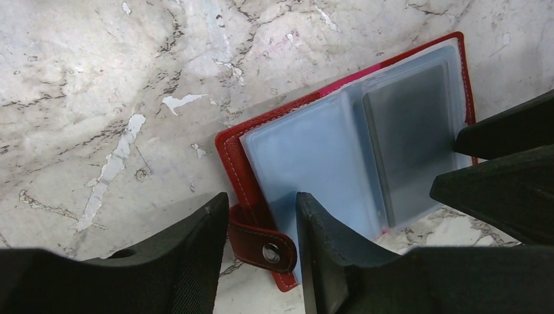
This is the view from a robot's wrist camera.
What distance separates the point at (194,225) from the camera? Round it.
~0.10 m.
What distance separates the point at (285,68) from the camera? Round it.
~0.15 m.
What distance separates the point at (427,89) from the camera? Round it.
~0.16 m.
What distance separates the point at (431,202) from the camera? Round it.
~0.18 m.
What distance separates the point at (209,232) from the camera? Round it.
~0.10 m.
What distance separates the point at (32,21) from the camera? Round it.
~0.12 m.
